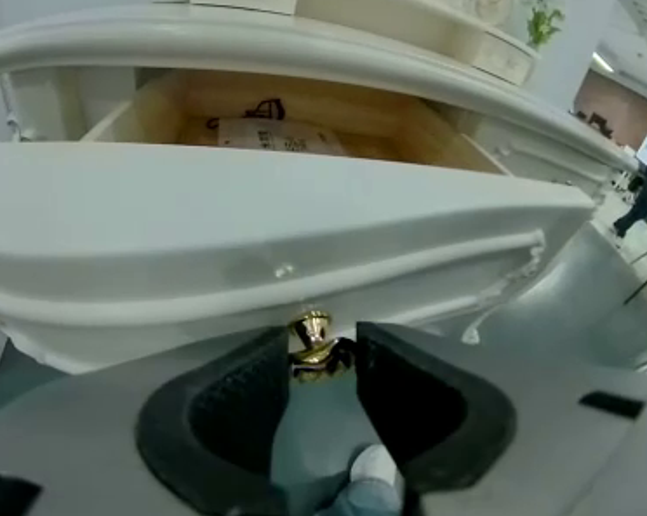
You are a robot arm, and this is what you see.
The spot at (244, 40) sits 111 millimeters from the camera.
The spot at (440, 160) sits 262 millimeters from the camera.
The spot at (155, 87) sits 166 millimeters from the camera.
